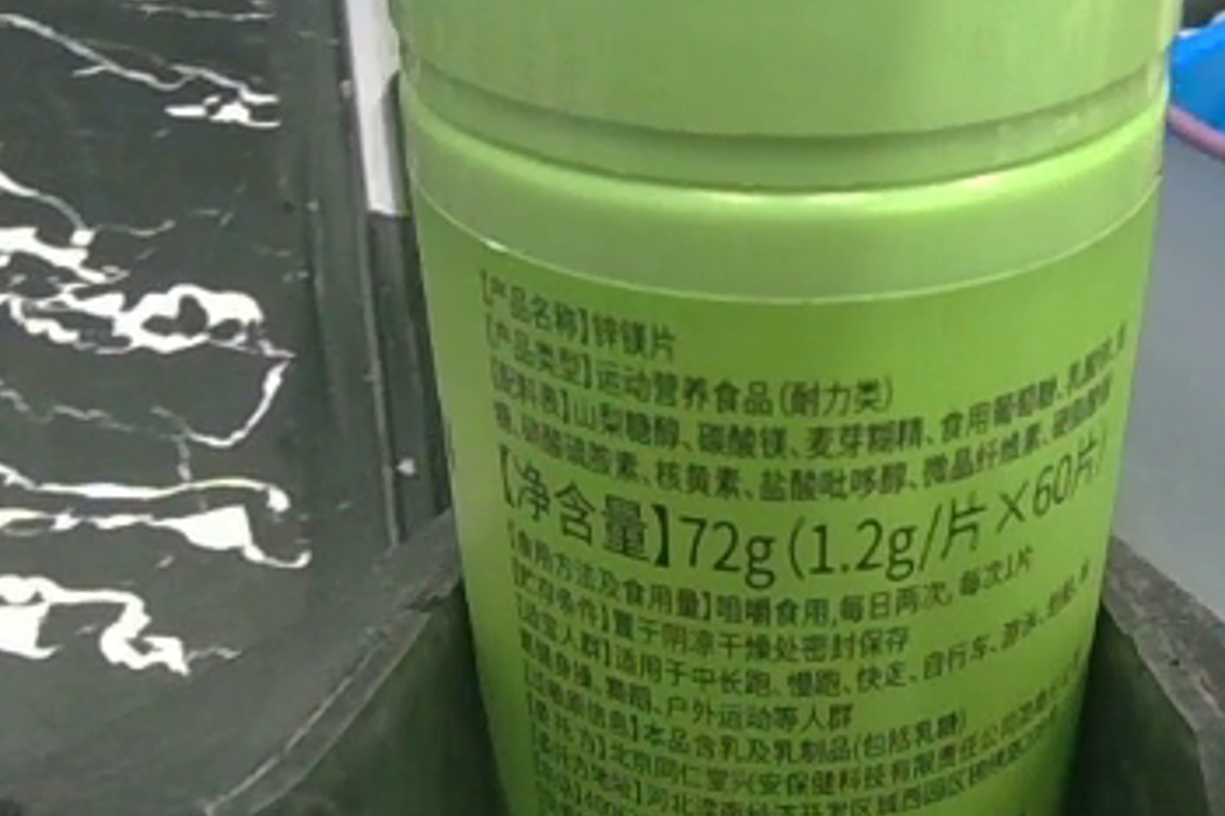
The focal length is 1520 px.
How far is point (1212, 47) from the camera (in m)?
0.751
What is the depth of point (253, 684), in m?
0.096
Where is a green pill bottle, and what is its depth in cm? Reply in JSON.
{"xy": [803, 372], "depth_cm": 8.2}
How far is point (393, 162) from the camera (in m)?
0.558
